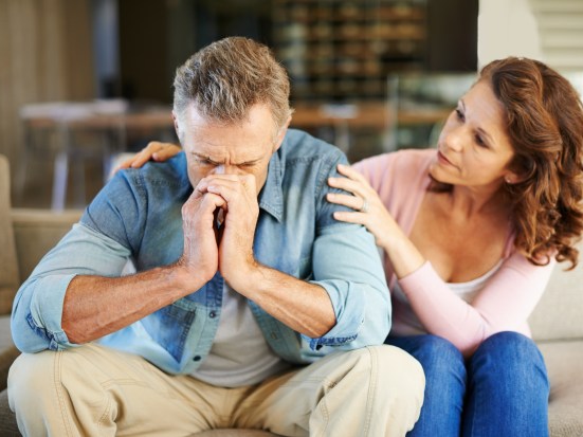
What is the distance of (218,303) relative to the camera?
4.75 feet

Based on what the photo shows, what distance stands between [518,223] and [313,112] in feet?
16.3

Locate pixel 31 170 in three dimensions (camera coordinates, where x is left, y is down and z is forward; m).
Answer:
(2.74, -0.50, 7.47)

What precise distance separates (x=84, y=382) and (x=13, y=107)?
673cm

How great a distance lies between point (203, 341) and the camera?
1454 mm

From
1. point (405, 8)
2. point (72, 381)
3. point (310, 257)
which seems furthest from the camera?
point (405, 8)

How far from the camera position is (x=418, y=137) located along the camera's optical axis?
3901mm

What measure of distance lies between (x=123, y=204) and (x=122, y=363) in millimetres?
318

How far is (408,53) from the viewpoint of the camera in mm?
9328

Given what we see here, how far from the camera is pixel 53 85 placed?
8.33 m

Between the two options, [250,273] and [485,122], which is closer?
[250,273]

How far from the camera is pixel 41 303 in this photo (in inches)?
50.0

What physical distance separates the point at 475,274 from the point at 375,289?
0.42 metres

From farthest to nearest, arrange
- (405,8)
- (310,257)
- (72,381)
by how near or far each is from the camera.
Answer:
(405,8) → (310,257) → (72,381)

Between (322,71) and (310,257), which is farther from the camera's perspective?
(322,71)

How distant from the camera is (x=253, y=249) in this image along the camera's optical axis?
148 cm

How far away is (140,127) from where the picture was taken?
7.24m

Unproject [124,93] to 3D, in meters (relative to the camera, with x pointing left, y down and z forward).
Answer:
(2.05, -1.53, 8.67)

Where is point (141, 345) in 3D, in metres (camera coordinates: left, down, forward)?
(0.32, 0.27, 1.50)

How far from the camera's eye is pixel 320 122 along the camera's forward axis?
20.1 feet

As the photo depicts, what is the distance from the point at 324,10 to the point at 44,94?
3.80m

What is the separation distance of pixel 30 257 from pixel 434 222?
120 cm

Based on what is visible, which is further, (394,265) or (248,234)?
(394,265)
